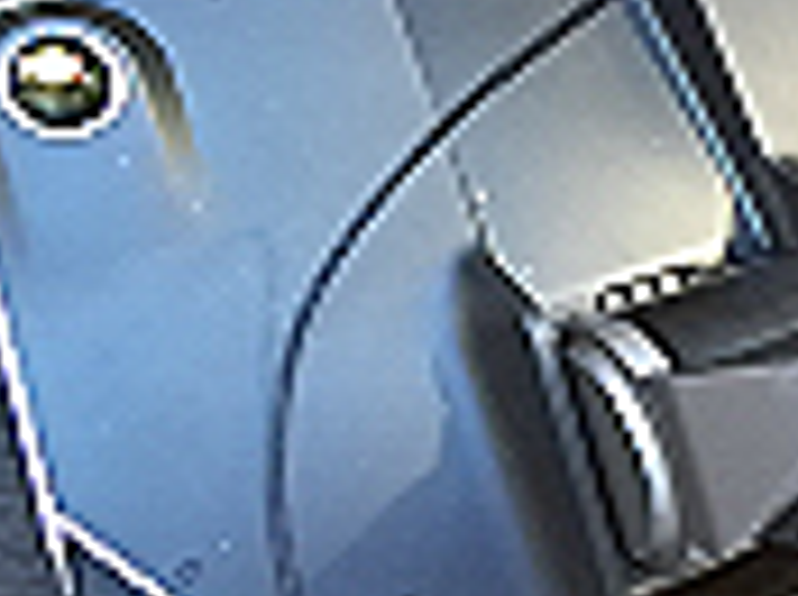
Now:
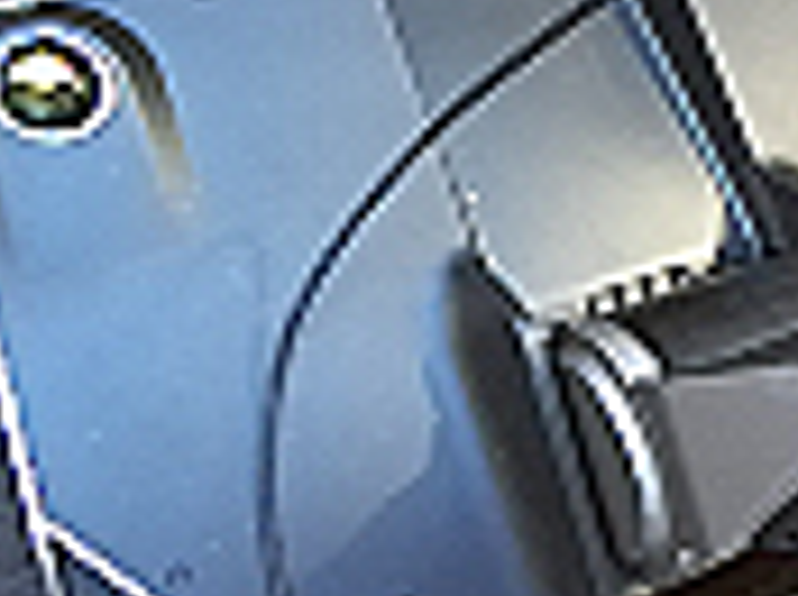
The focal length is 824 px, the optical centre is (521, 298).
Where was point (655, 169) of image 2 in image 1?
[665, 166]
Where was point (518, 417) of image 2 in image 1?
[527, 414]
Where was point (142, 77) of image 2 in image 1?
[151, 70]
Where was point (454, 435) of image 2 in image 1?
[463, 433]
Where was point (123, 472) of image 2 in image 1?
[134, 467]
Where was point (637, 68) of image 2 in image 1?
[646, 65]
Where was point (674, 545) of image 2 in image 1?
[683, 542]
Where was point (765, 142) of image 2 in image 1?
[775, 139]
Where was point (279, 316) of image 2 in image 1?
[288, 314]
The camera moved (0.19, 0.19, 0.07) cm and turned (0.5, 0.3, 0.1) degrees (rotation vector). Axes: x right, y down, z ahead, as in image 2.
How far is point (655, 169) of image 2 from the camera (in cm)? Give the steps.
In image 1: (665, 166)
Lens distortion: small
With the camera's turn undone = (665, 166) rotated by (-0.5, -0.3, -0.1) degrees = (660, 173)
Parallax in x = 660 − 655 = 5 px, too small to triangulate
Estimated depth ≈ 51.1 cm
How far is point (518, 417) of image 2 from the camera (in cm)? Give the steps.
In image 1: (527, 414)
Lens distortion: small
With the camera's turn undone = (527, 414) rotated by (-0.5, -0.3, -0.1) degrees = (523, 421)
Parallax in x = 523 − 518 = 5 px, too small to triangulate
Estimated depth ≈ 40.3 cm
